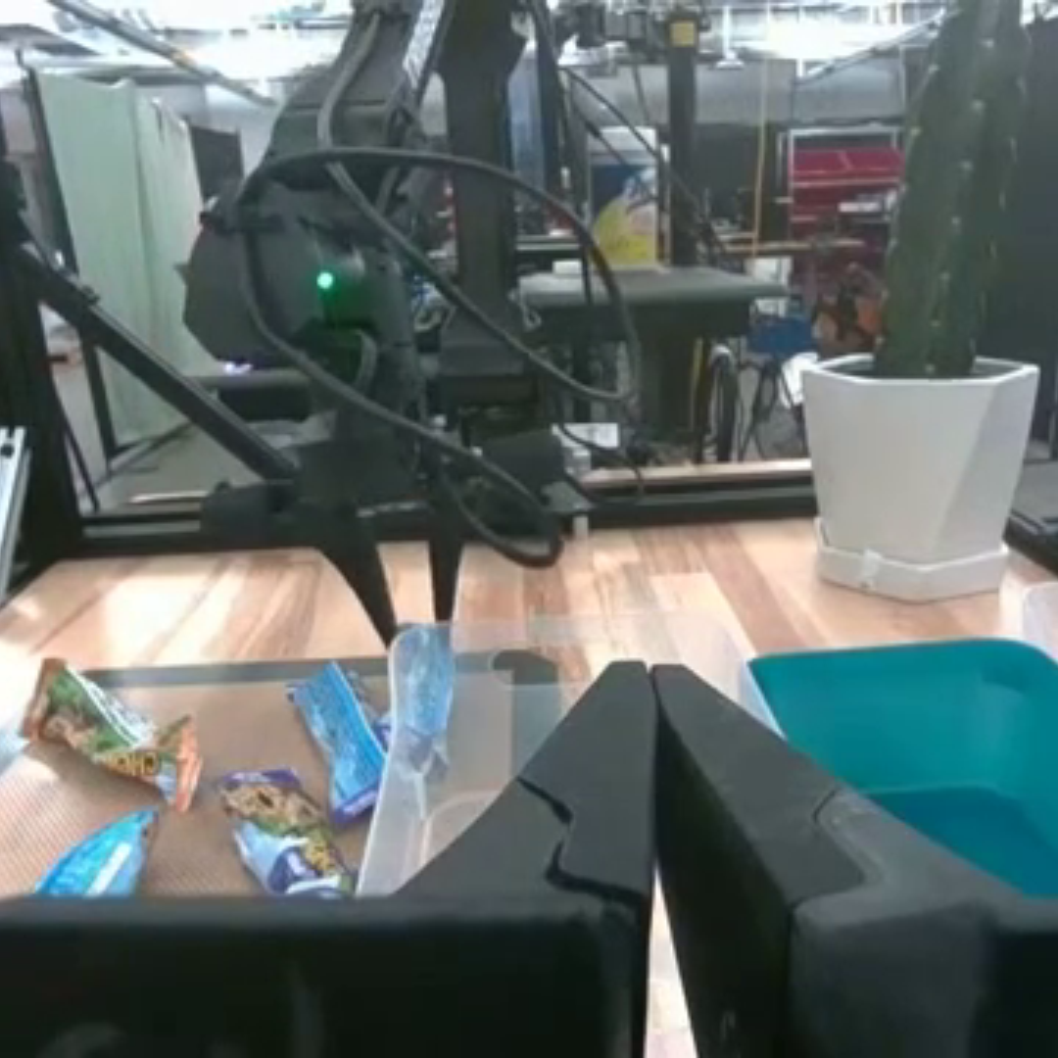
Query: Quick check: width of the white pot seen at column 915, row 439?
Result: ~12.5 cm.
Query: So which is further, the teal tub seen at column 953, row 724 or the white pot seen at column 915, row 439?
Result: The white pot.
